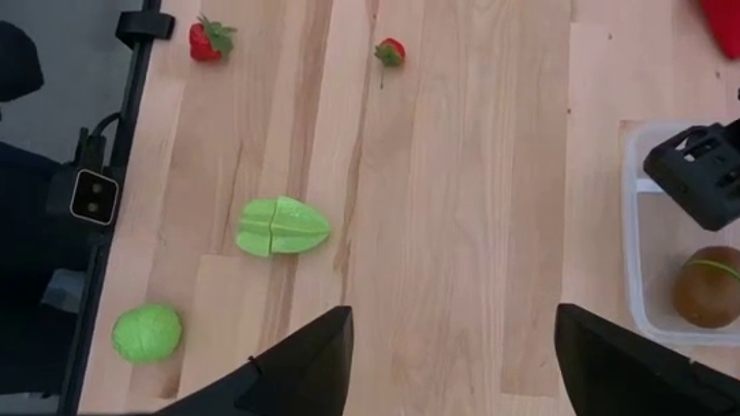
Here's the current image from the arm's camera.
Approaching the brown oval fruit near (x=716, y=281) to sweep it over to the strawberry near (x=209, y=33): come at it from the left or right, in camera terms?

right

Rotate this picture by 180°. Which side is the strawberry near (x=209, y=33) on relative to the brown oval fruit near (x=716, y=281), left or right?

right

